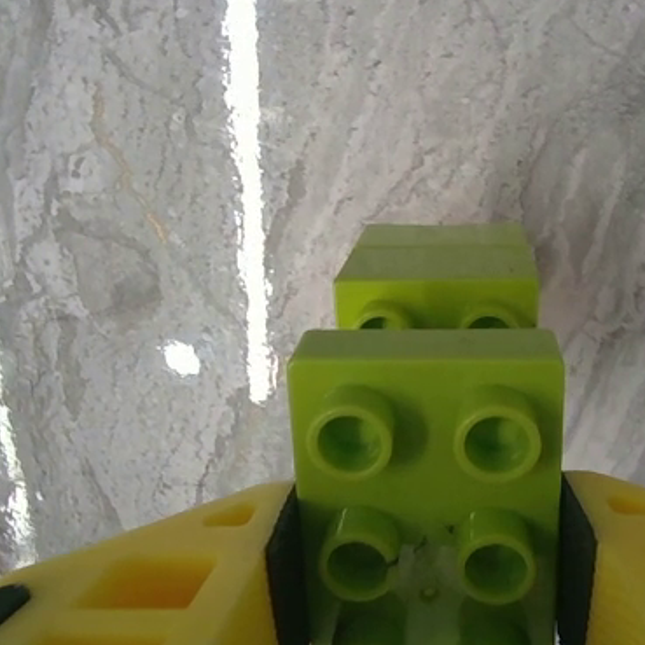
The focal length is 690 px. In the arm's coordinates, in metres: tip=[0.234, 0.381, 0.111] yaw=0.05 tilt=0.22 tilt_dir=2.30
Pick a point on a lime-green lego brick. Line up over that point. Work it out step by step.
Lime-green lego brick: pixel (422, 429)
Going straight down, the gripper lands at: (429, 505)
Gap right in the picture ≈ 0.001 m
Gap up in the picture ≈ 0.017 m
Picture right, in the arm's axes = (cos(yaw), sin(yaw)) = (cos(0.05), sin(0.05)) = (0.999, 0.050)
Picture up, in the arm's axes = (-sin(yaw), cos(yaw)) = (-0.050, 0.999)
Move = gap right × picture right + gap up × picture up = 0.001 × (0.999, 0.050) + 0.017 × (-0.050, 0.999) = (0.000, 0.017) m
Target = tip + move = (0.234, 0.381) + (0.000, 0.017) = (0.234, 0.398) m
Length of the move = √(0.000² + 0.017²) = 0.017 m
Already lined up (within 0.02 m)? 0.017 < 0.02, so yes
